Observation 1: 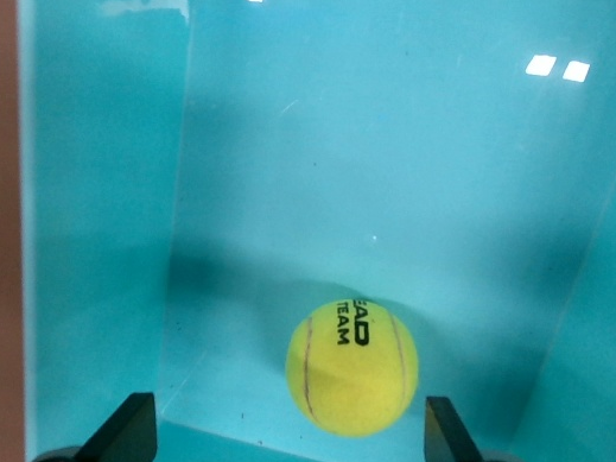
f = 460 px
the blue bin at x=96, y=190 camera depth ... 18.4 cm
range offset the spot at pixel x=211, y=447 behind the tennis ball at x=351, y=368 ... 8.4 cm
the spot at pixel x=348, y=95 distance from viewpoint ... 22.0 cm
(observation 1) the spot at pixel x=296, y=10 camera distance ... 21.2 cm
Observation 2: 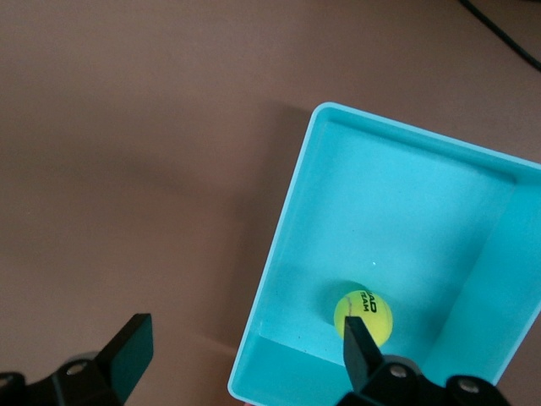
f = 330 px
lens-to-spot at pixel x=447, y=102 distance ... 33.9 cm
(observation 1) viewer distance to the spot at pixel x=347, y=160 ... 22.9 cm
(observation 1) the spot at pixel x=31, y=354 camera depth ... 17.3 cm
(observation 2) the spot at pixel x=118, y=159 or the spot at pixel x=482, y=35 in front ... The spot at pixel x=482, y=35
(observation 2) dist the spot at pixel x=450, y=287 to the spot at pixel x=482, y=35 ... 27.4 cm
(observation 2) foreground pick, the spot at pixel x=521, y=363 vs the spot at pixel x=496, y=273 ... The spot at pixel x=496, y=273
